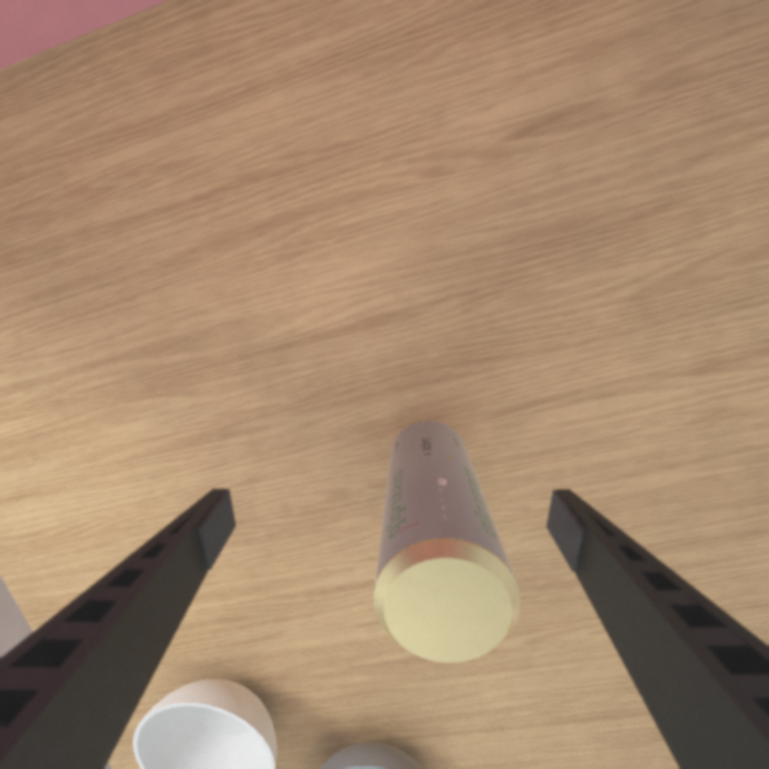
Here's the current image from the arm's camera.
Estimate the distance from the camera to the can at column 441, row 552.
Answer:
12.1 centimeters, roughly.
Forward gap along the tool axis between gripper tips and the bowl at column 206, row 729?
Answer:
Roughly 12.6 centimeters ahead of the tips.
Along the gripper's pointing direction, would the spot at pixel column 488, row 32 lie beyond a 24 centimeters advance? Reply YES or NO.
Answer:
NO.
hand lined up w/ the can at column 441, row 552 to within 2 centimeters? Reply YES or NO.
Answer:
NO.
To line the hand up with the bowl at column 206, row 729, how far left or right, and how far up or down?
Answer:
16.9 centimeters to the left and 35.4 centimeters down to line up with the bowl at column 206, row 729.
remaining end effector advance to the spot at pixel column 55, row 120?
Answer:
That'd be 18.6 centimeters.
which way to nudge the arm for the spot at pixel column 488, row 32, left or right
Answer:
Going by the photo, right.
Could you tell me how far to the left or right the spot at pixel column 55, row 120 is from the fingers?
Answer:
I'd say 20.9 centimeters to the left.
